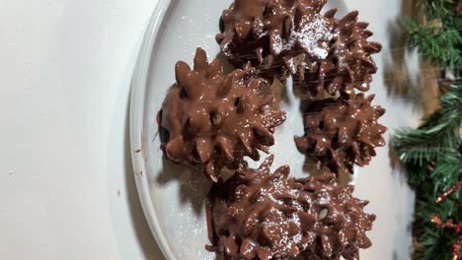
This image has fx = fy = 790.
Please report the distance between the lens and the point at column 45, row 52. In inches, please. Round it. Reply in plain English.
In camera coordinates, the point at column 45, row 52 has a depth of 15 inches.
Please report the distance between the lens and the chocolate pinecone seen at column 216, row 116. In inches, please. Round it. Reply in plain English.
In camera coordinates, the chocolate pinecone seen at column 216, row 116 has a depth of 16 inches.
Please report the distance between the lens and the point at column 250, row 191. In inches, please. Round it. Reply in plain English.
In camera coordinates, the point at column 250, row 191 has a depth of 17 inches.
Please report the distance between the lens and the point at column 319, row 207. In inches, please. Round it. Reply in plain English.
In camera coordinates, the point at column 319, row 207 has a depth of 19 inches.
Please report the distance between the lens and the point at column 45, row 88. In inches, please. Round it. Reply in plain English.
In camera coordinates, the point at column 45, row 88 has a depth of 15 inches.
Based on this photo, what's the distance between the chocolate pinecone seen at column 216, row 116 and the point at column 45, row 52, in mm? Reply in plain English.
Going straight from the chocolate pinecone seen at column 216, row 116 to the point at column 45, row 52 covers 91 millimeters.
